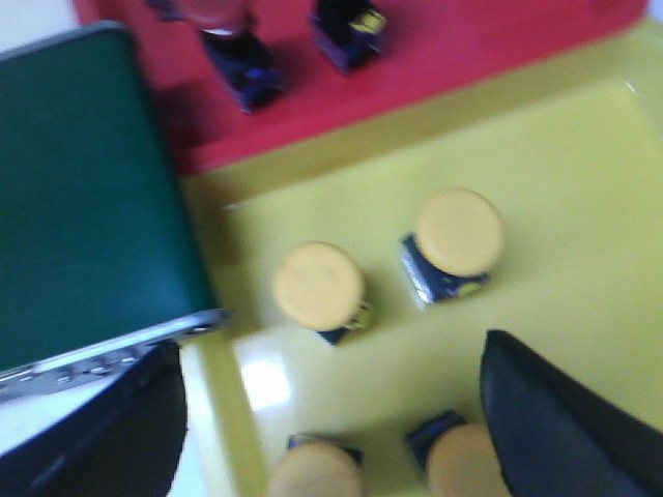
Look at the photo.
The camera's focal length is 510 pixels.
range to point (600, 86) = 0.319 meters
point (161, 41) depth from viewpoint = 0.333 meters
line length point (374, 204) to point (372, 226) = 0.014 meters
